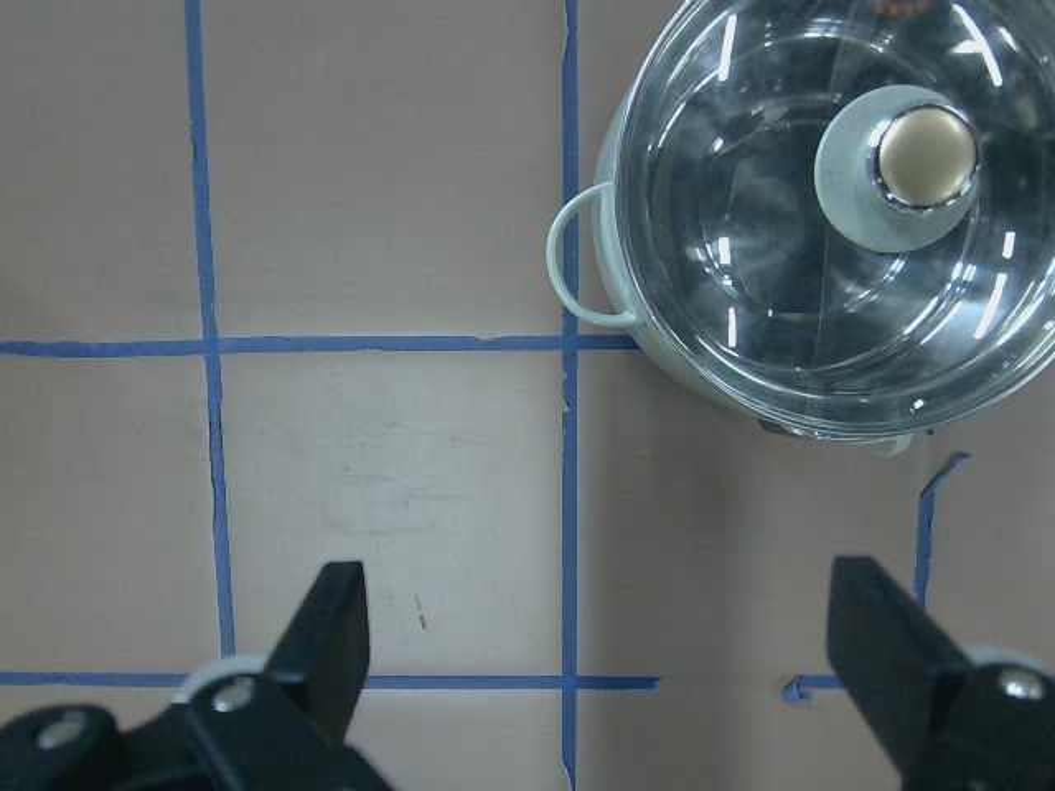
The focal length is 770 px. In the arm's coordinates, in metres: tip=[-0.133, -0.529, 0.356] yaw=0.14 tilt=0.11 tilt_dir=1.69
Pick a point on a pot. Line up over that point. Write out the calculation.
Pot: pixel (821, 190)
Spot straight below the gripper: (570, 399)
Error right in the picture: about 0.106 m
Error up in the picture: about 0.106 m
Picture right, in the arm's axes = (cos(yaw), sin(yaw)) = (cos(0.14), sin(0.14)) = (0.990, 0.140)
Picture up, in the arm's axes = (-sin(yaw), cos(yaw)) = (-0.140, 0.990)
Move = error right * picture right + error up * picture up = 0.106 * (0.990, 0.140) + 0.106 * (-0.140, 0.990) = (0.090, 0.120) m
New position = tip + move = (-0.133, -0.529) + (0.090, 0.120) = (-0.043, -0.409) m
Distance to move = sqrt(0.090^2 + 0.120^2) = 0.150 m
Lined up to begin with (within 0.02 m)? 0.150 >= 0.02, so no
